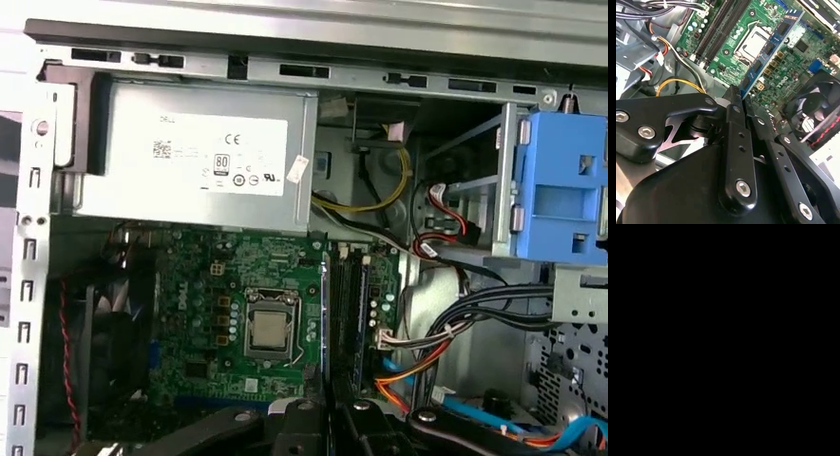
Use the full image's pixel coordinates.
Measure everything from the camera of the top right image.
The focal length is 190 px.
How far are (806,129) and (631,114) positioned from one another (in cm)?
23.6

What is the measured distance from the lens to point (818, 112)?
0.835 ft

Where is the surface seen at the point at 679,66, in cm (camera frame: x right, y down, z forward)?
(-9.3, -8.6, 35.1)

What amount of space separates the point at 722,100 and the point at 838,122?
0.17 metres

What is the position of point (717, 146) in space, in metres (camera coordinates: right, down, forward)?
(-0.005, 0.017, 0.090)

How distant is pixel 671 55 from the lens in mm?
339

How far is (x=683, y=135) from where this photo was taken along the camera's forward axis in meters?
0.11

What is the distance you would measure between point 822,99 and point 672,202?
255mm

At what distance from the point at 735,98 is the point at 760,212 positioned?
9.2cm

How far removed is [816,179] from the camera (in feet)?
0.32

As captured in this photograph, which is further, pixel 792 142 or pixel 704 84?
pixel 704 84

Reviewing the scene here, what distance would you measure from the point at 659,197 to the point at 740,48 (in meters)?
0.30

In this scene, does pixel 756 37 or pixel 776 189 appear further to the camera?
pixel 756 37

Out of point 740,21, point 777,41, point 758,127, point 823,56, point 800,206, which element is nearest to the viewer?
point 800,206

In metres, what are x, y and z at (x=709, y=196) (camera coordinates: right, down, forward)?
(-0.007, 0.030, 0.065)

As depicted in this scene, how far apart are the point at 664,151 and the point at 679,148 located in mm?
31

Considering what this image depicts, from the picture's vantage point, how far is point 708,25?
0.30m

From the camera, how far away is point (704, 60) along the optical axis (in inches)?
12.91

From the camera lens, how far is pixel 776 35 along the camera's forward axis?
0.513ft

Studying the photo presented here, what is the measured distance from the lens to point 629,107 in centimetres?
8.0

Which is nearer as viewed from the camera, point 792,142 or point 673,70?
point 792,142

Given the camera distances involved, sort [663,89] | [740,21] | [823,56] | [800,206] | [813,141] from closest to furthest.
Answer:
[800,206], [813,141], [740,21], [823,56], [663,89]

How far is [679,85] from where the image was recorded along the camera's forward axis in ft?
1.21
